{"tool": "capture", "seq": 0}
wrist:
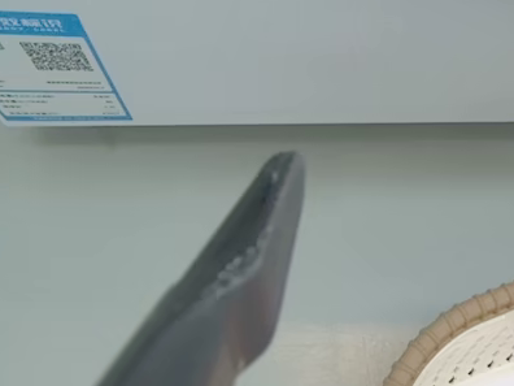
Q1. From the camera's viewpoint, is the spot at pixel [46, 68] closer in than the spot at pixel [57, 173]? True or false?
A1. True

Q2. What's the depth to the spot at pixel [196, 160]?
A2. 45.5 cm

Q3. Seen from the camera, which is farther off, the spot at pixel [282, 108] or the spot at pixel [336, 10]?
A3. The spot at pixel [282, 108]

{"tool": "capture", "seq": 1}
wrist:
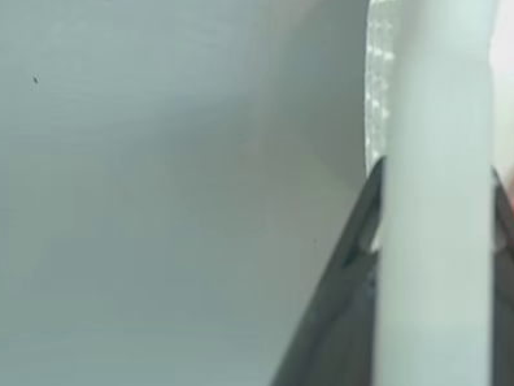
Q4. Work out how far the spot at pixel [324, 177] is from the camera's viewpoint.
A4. 22.2 cm

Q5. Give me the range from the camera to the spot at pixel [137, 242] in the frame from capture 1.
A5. 22.8 cm

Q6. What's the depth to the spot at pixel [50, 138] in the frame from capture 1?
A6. 22.1 cm

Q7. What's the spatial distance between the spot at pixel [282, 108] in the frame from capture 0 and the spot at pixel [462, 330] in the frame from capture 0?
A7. 18.9 cm

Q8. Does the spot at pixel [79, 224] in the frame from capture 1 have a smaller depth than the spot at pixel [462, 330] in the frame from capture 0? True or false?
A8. True

